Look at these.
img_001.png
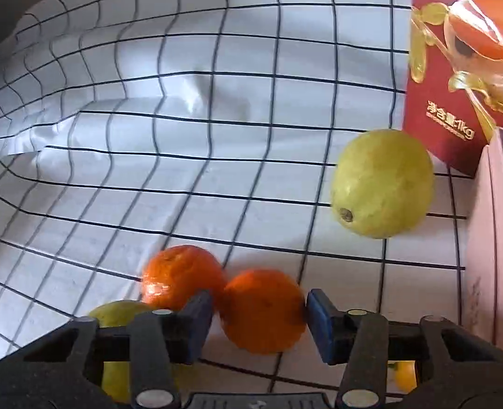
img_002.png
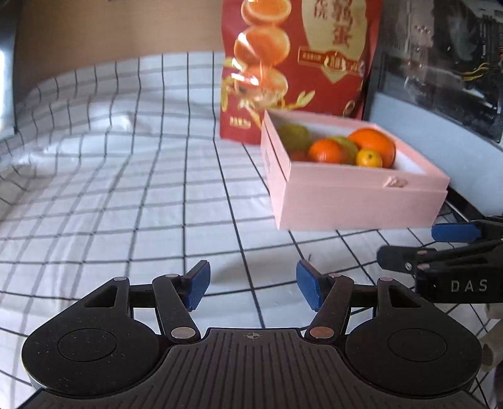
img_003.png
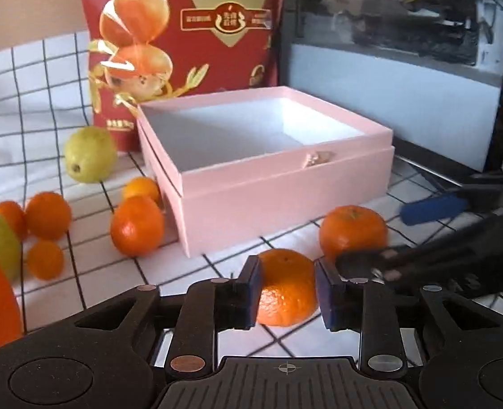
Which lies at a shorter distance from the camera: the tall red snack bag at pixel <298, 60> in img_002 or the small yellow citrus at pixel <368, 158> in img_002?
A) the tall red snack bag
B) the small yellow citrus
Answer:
B)
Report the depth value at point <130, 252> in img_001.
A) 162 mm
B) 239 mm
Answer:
B)
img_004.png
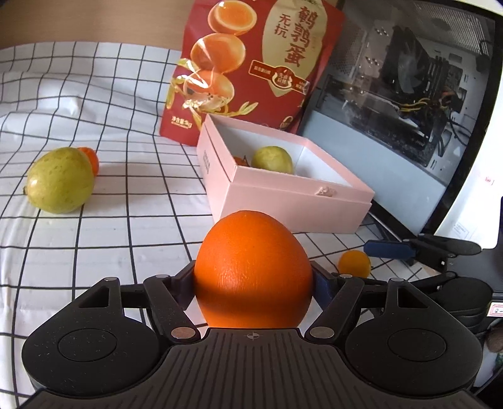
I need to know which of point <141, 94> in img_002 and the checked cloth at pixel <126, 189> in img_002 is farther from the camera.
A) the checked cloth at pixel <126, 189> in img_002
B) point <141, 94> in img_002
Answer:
B)
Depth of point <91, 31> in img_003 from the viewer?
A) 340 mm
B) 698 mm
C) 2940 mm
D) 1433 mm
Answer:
A)
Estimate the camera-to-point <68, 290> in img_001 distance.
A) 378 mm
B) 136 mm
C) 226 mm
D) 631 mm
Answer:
C)
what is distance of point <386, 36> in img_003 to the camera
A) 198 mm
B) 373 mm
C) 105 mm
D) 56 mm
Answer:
B)
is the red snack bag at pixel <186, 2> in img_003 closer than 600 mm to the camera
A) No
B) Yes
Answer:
B)
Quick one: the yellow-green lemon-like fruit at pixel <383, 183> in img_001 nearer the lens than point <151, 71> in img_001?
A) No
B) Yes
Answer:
B)
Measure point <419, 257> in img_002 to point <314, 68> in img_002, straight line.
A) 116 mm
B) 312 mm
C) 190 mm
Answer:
B)
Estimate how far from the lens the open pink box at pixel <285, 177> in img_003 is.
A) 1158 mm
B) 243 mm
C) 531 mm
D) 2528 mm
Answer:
B)
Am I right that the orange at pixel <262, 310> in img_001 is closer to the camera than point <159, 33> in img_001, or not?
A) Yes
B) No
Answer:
A)
